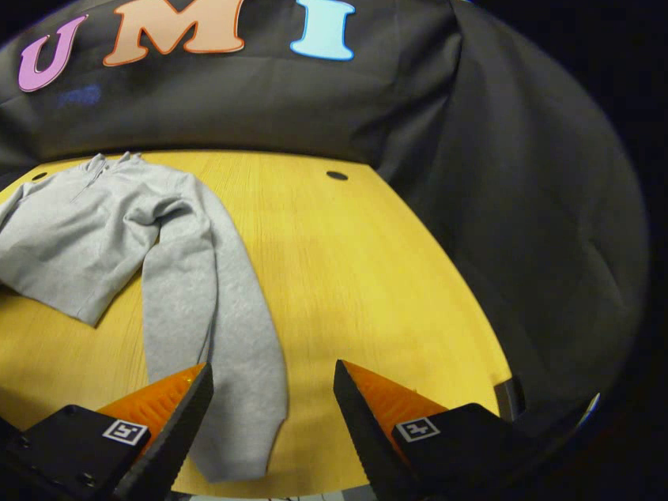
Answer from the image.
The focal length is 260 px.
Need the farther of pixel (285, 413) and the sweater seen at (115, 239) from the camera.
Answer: The sweater seen at (115, 239).
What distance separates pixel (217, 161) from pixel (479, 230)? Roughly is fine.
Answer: 766 millimetres.
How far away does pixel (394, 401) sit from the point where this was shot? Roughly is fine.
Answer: 97 millimetres.
